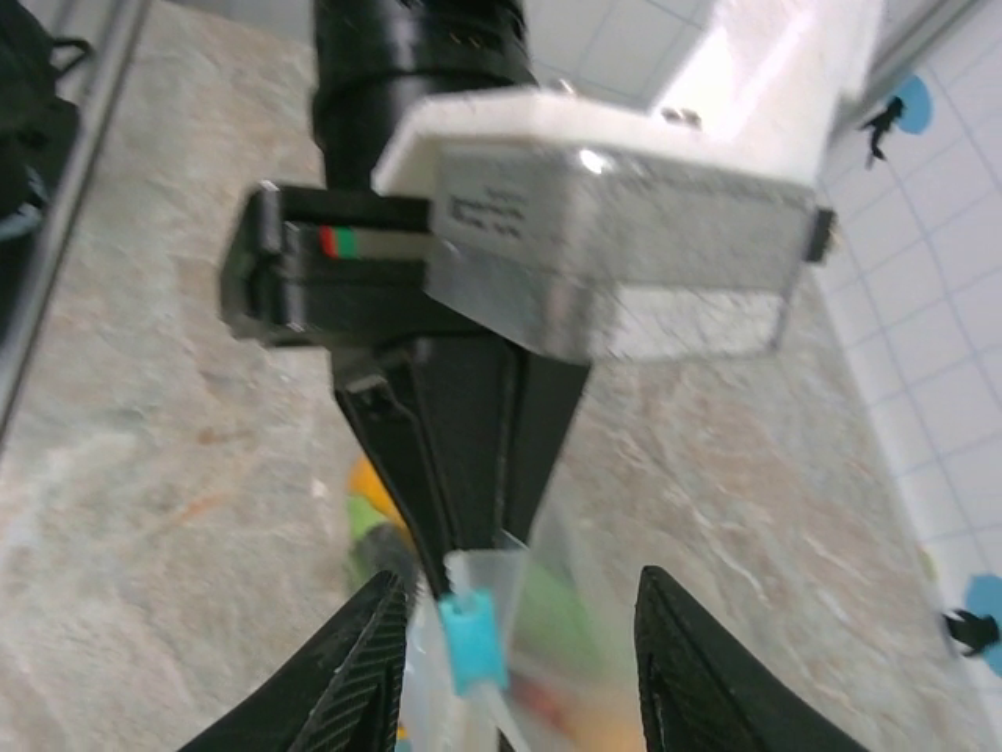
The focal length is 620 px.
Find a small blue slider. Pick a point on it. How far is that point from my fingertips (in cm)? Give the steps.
Where the fingertips would meet: pixel (520, 600), depth ≈ 9.5 cm
Small blue slider: pixel (467, 614), depth ≈ 14.0 cm
Ahead = object depth − fingertip depth = 14.0 − 9.5 = 4.5 cm
Right of the fingertips ≈ -1.1 cm
Down from the fingertips ≈ 2.0 cm
Distance = √(ahead² + right² + down²) = √(4.5² + (-1.1)² + 2.0²) = 5.0 cm
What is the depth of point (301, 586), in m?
0.347
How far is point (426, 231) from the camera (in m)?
0.123
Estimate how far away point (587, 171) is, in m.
0.067
